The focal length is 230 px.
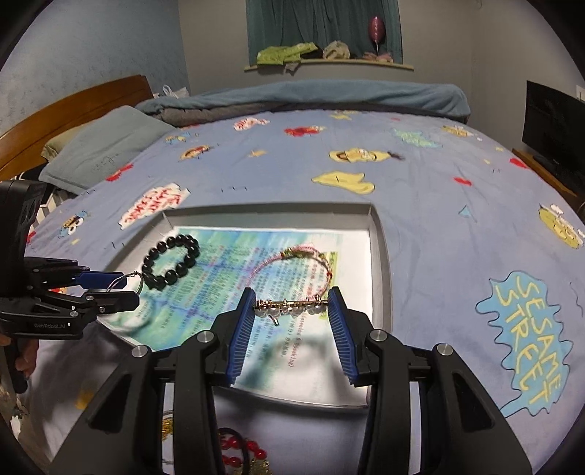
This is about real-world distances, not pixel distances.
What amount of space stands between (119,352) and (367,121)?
87.0 cm

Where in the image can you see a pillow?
[105, 146]

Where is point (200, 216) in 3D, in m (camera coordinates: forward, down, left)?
(0.286, -0.031, 0.119)

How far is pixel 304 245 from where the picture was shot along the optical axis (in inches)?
9.36

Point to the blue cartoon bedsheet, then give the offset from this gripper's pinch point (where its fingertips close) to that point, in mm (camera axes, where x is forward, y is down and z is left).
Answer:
[420,226], offset (106, -52, -154)

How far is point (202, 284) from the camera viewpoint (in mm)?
215

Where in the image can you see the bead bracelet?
(152,261)

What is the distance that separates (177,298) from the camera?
0.203 m

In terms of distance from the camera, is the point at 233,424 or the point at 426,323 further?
the point at 426,323

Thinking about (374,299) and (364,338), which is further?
(374,299)

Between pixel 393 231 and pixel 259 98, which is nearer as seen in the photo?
pixel 393 231

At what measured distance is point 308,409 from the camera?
112 mm

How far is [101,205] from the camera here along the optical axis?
432 mm

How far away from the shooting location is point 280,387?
0.128 meters

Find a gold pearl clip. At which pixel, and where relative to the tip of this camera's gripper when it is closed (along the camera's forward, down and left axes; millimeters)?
(293, 304), offset (-2, 1, -1)

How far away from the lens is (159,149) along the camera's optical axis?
2.371ft

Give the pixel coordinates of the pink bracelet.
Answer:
[263,262]

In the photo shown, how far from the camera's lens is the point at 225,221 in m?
0.280

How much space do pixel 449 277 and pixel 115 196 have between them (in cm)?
69.5

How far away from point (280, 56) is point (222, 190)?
1979 mm

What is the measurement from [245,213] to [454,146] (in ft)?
1.904

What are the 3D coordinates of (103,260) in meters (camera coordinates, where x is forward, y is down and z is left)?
(0.273, 0.034, 0.303)
